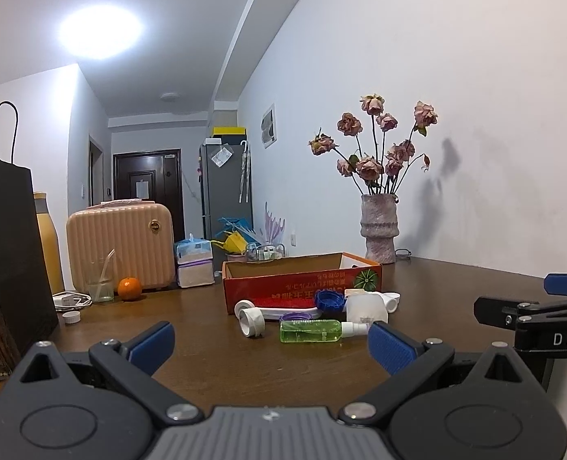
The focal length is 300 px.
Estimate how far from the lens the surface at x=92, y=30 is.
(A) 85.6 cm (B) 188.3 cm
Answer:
B
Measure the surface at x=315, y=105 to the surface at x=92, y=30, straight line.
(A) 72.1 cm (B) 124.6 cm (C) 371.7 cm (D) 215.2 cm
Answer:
D
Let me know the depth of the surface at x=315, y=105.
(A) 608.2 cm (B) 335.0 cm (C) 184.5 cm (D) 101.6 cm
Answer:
C
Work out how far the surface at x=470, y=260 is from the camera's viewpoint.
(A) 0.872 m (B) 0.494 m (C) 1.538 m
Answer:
A
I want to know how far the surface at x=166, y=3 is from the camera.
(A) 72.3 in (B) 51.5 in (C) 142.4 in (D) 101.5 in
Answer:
A
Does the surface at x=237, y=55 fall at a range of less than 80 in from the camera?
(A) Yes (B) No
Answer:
B
